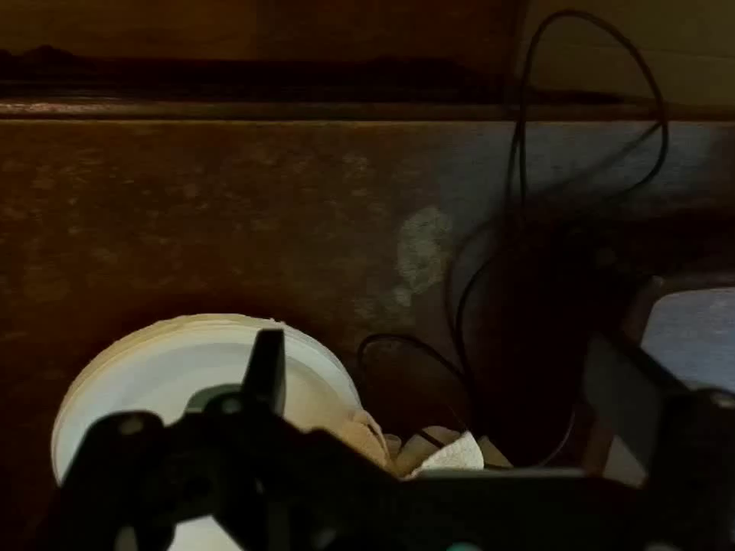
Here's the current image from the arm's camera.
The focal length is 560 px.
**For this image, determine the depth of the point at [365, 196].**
44.2 cm from the camera.

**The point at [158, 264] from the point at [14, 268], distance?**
~10.2 cm

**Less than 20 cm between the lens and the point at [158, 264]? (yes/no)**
No

